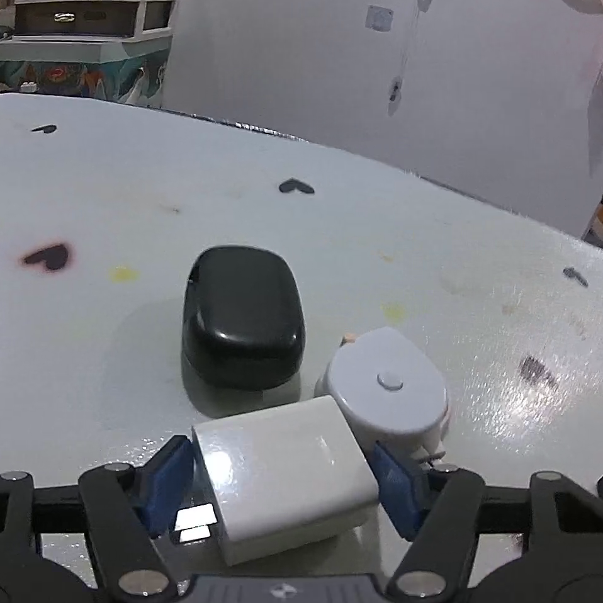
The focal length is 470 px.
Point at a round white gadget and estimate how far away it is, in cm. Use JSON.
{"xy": [384, 393], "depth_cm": 17.9}
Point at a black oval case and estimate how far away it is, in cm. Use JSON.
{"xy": [242, 318], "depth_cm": 18.6}
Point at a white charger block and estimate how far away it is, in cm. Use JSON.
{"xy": [289, 475], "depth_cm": 13.9}
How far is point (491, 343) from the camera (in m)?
0.259
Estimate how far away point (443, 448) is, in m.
0.192
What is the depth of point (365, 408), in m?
0.172
